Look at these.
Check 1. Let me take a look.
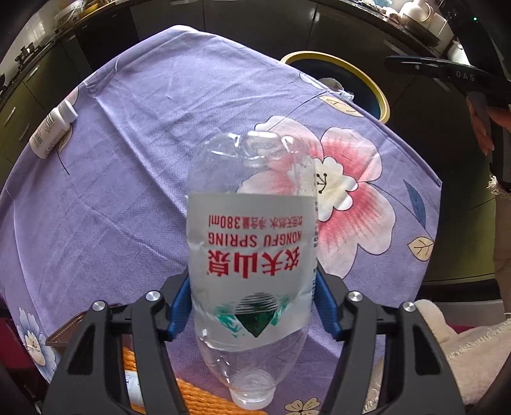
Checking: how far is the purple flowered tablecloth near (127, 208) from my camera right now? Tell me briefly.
Close to 0.150 m.
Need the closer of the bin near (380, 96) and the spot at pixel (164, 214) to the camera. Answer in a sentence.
It's the spot at pixel (164, 214).
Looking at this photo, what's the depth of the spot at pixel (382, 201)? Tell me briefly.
About 0.170 m.
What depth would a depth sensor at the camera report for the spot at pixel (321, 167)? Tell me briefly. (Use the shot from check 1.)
Close to 0.175 m.
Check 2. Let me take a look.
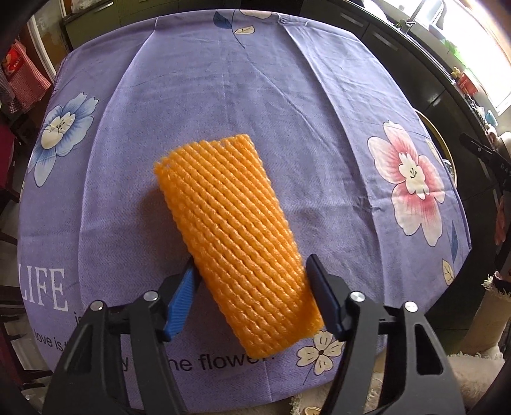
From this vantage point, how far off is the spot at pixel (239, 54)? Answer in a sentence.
It's 0.202 m away.
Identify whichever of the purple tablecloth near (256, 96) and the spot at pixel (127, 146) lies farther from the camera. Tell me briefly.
Probably the purple tablecloth near (256, 96).
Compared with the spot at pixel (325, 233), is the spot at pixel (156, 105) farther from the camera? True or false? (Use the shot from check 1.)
true
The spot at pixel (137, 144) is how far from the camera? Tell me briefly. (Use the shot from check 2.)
Approximately 0.142 m.
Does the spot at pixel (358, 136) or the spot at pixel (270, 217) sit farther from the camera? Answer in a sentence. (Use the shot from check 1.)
That's the spot at pixel (358, 136).
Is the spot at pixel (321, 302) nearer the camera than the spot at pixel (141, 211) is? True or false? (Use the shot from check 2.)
true
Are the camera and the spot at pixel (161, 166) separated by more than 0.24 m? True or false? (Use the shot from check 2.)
false
